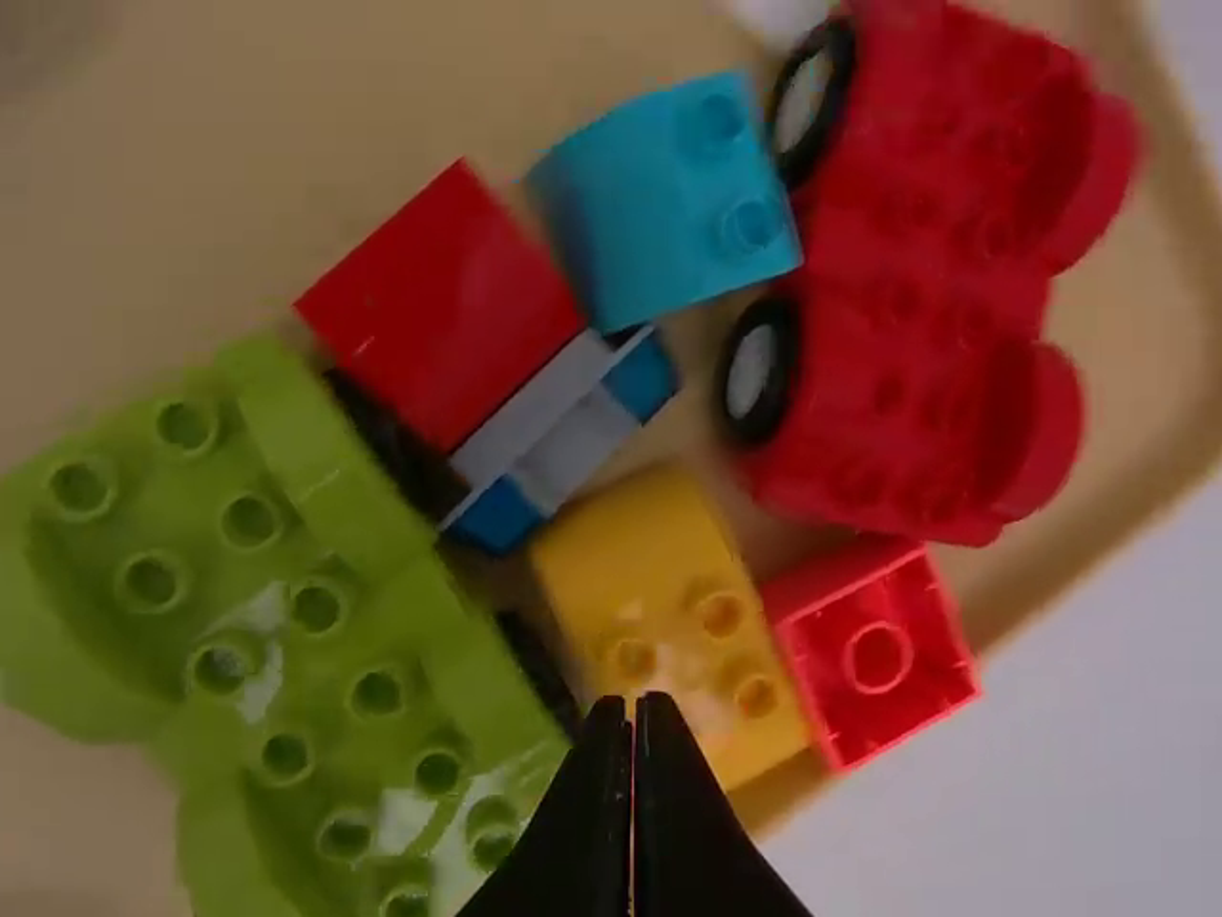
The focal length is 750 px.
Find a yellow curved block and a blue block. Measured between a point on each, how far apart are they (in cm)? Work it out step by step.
Yellow curved block: pixel (638, 568), depth ≈ 12.7 cm
Blue block: pixel (663, 205), depth ≈ 11.4 cm
Difference across the image ≈ 5.7 cm
Depth difference = 12.7 - 11.4 = 1.3 cm
Total distance = √(difference across the image² + depth difference²) = √(5.7² + 1.3²) = 5.8 cm
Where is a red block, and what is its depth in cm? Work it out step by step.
Pixel: (863, 621)
Opposite edges: (832, 555), (913, 732)
Size in the image = √((913 - 832)² + (732 - 555)²) = 195 px
Real size ≈ 3.5 cm
Distance from the camera = focal length × real size / size in the image = 750 × 3.5 / 195 = 13.5 cm
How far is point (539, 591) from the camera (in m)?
0.140
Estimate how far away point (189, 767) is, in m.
0.111
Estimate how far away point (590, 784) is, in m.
0.068
